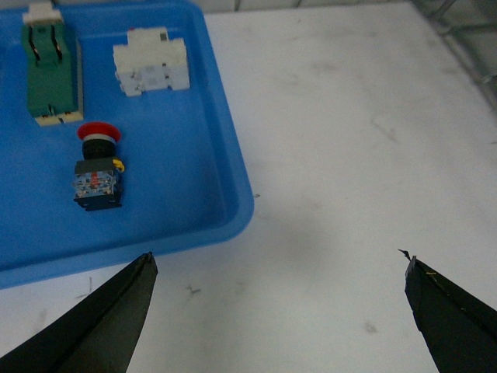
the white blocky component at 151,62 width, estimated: 7.5 cm.
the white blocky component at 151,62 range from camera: 32.3 cm.
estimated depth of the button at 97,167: 26.9 cm.
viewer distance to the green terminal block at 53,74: 31.4 cm.
